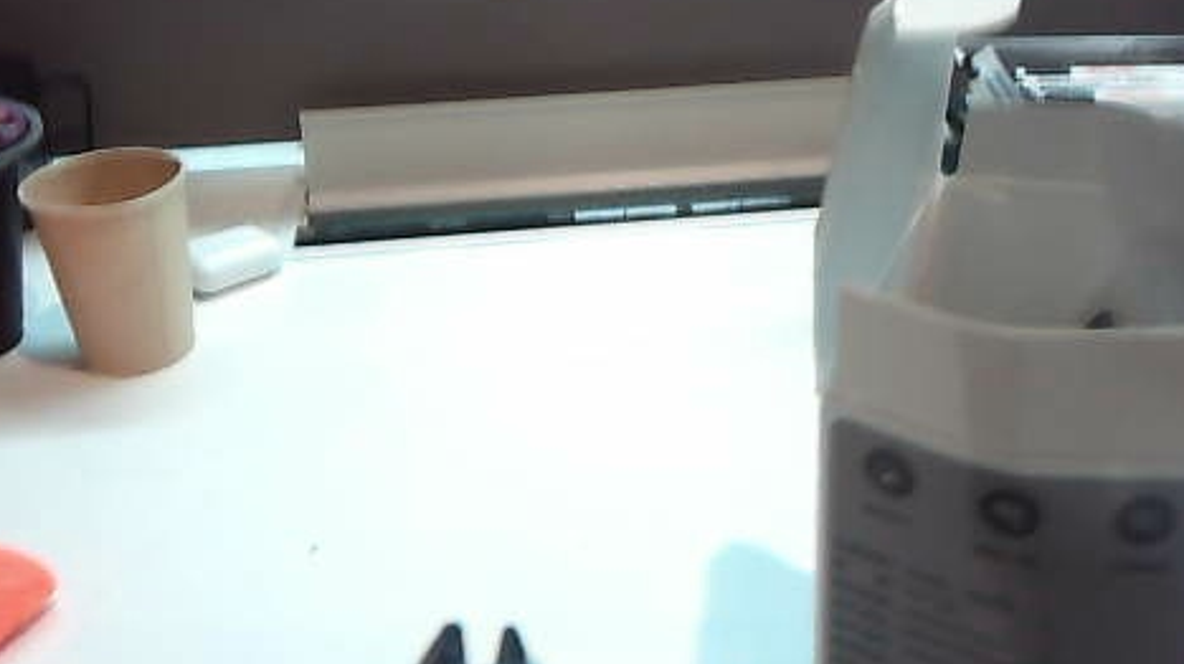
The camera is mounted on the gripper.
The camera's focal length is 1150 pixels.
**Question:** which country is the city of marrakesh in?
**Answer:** morocco

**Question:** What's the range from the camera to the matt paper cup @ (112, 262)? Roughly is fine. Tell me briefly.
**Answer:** Depth: 21 inches.

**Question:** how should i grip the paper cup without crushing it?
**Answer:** gently, around the sides

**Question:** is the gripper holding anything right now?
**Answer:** no, nothing

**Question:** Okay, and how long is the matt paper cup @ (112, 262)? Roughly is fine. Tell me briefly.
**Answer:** About 4 inches.

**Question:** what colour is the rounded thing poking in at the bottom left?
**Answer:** it's a reddish orange.

